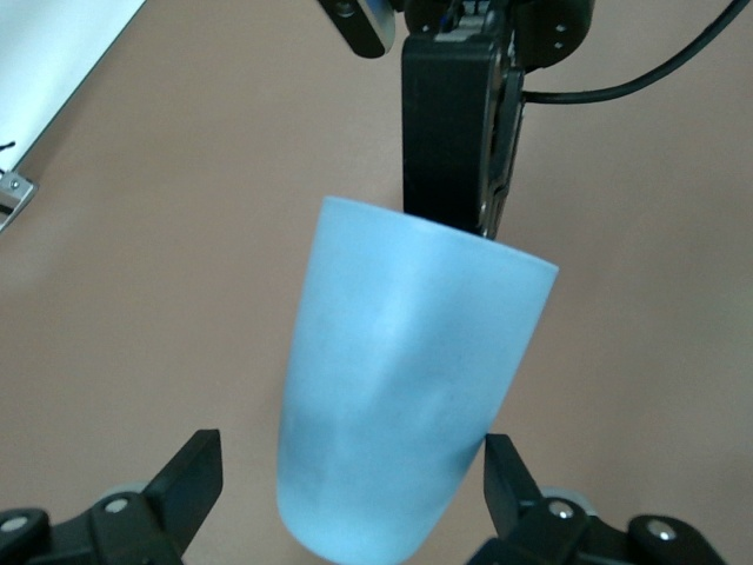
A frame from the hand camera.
Question: how far left-right is the cup at [407, 377] relative to the hand
Roughly is fine.
Answer: 18 mm to the right

